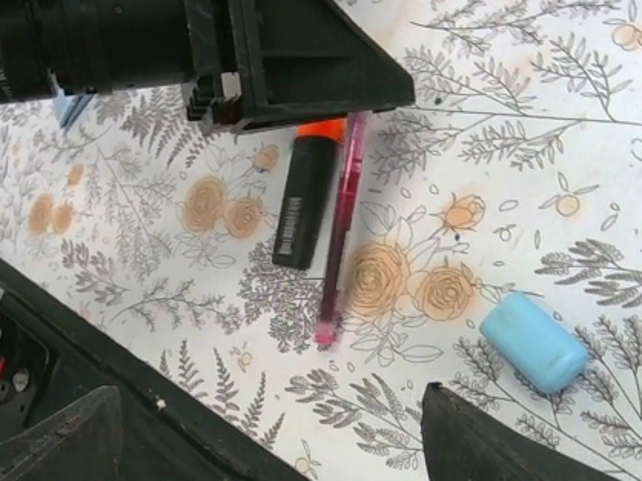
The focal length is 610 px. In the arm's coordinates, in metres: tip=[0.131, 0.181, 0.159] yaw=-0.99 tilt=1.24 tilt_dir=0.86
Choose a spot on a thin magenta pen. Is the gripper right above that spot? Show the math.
Thin magenta pen: at (347, 194)
Where the gripper would land: (489, 438)
Error right in the image ≈ -0.051 m
Error up in the image ≈ 0.122 m
Image right, in the arm's axes = (cos(yaw), sin(yaw)) = (cos(-0.99), sin(-0.99)) = (0.549, -0.836)
Image up, in the arm's axes = (-sin(yaw), cos(yaw)) = (0.836, 0.549)
Move = error right × image right + error up × image up = -0.051 × (0.549, -0.836) + 0.122 × (0.836, 0.549) = (0.074, 0.110) m
Target = tip + move = (0.131, 0.181) + (0.074, 0.110) = (0.205, 0.291) m
Length of the move = √(0.074² + 0.110²) = 0.133 m
Lined up (within 0.02 m)? 0.133 ≥ 0.02, so no
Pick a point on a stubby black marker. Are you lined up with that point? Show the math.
Stubby black marker: at (314, 166)
Where the gripper would land: (489, 438)
Error right in the image ≈ -0.077 m
Error up in the image ≈ 0.150 m
Image right, in the arm's axes = (cos(yaw), sin(yaw)) = (cos(-0.99), sin(-0.99)) = (0.549, -0.836)
Image up, in the arm's axes = (-sin(yaw), cos(yaw)) = (0.836, 0.549)
Move = error right × image right + error up × image up = -0.077 × (0.549, -0.836) + 0.150 × (0.836, 0.549) = (0.083, 0.147) m
Target = tip + move = (0.131, 0.181) + (0.083, 0.147) = (0.214, 0.328) m
Length of the move = √(0.083² + 0.147²) = 0.169 m
Lined up (within 0.02 m)? 0.169 ≥ 0.02, so no
